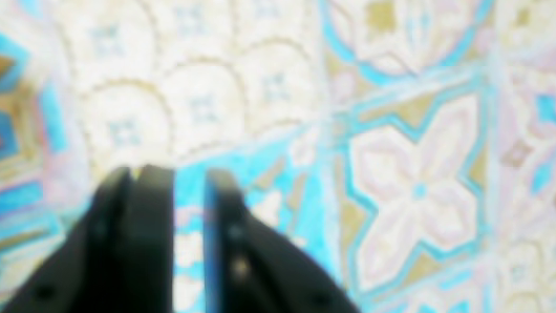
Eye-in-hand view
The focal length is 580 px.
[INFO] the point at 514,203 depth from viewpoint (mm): 281
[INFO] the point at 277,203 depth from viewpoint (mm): 213
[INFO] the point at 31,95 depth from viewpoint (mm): 163
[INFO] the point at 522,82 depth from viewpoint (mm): 271
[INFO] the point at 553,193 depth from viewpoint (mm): 295
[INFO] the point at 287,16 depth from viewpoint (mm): 205
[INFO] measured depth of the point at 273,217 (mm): 213
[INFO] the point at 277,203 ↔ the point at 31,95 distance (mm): 94
